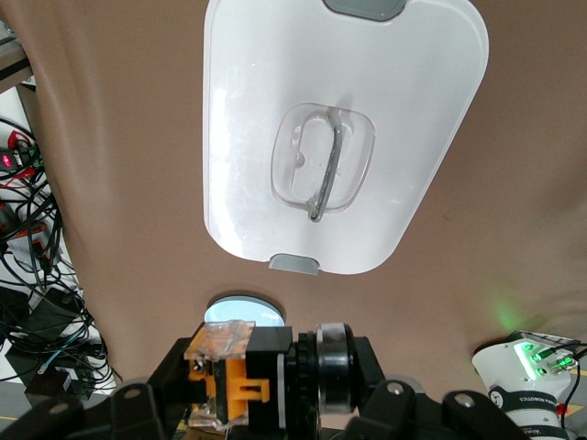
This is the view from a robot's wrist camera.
**Question:** the depth at the point at 437,234, in m? Roughly is fine.
**Answer:** Approx. 0.62 m

**Question:** the depth at the point at 158,379, in m? Roughly is fine.
**Answer:** Approx. 0.12 m

**Question:** the depth at the point at 346,291, in m? Roughly is fine.
**Answer:** Approx. 0.74 m

**Question:** the depth at the point at 367,275, in m? Roughly is fine.
**Answer:** Approx. 0.70 m

**Question:** the depth at the point at 448,214, in m? Roughly is fine.
**Answer:** Approx. 0.59 m

